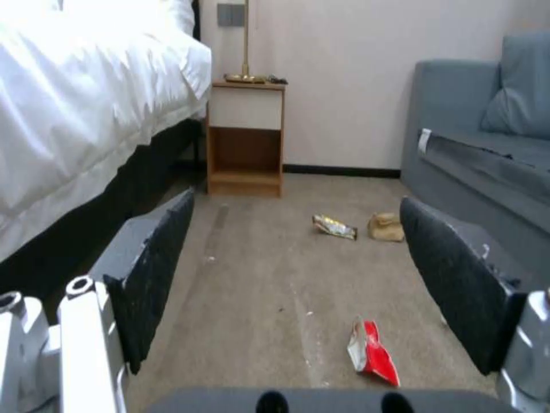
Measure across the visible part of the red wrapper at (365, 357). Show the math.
Physical size ≈ 9.2 cm
Opposite edges: (352, 364), (386, 348)
Apparent size = sqrt((386 - 352)^2 + (364 - 348)^2) = 38 px
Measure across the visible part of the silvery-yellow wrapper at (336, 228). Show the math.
Physical size ≈ 20.0 cm
Opposite edges: (312, 219), (357, 236)
Apparent size = sqrt((357 - 312)^2 + (236 - 219)^2) = 48 px
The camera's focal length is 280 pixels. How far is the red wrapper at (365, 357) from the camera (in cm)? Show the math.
Distance = focal length * physical size / apparent size = 280 * 9.2 / 38 = 67.8 cm
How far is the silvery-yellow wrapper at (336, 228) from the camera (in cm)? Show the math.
Distance = focal length * physical size / apparent size = 280 * 20.0 / 48 = 116.7 cm
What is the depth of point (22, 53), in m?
0.376
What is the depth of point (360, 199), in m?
1.562
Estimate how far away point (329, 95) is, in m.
1.774
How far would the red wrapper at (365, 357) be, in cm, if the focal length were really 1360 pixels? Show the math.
Distance = focal length * physical size / apparent size = 1360 * 9.2 / 38 = 329.3 cm
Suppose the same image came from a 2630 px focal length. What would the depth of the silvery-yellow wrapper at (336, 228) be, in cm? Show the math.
Distance = focal length * physical size / apparent size = 2630 * 20.0 / 48 = 1095.8 cm
